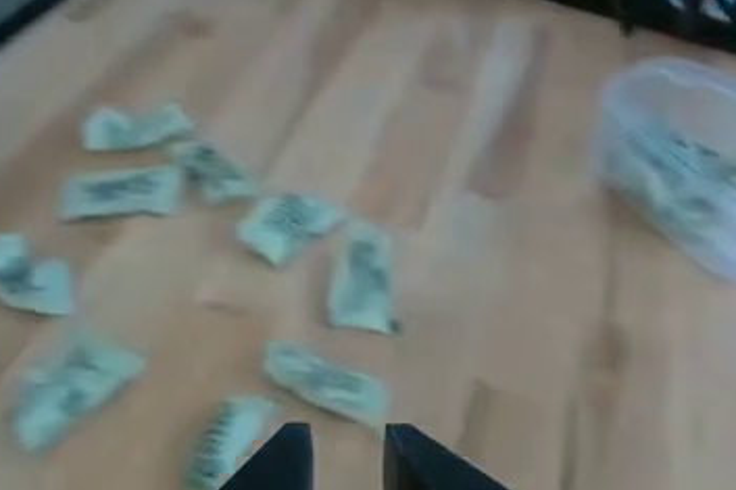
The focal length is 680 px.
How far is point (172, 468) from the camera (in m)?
0.25
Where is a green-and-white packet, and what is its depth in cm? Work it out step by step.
Location: (336, 388)
Edges: (265, 356), (386, 409)
Size in the image = sqrt((386 - 265)^2 + (409 - 356)^2) = 132 px
Physical size: about 5.3 cm
Depth = focal length * physical size / size in the image = 680 * 5.3 / 132 = 27.3 cm
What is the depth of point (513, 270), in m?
0.34
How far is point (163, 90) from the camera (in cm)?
40.1
